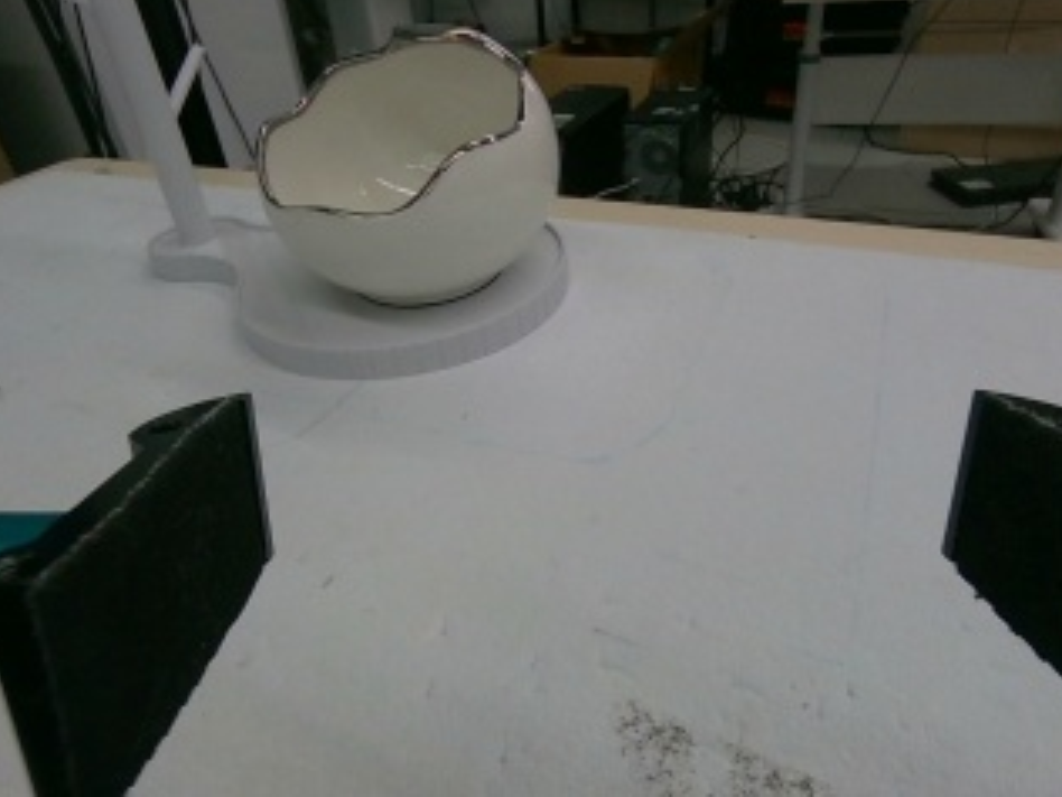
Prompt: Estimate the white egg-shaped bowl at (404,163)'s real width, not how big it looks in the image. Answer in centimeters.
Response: 12cm

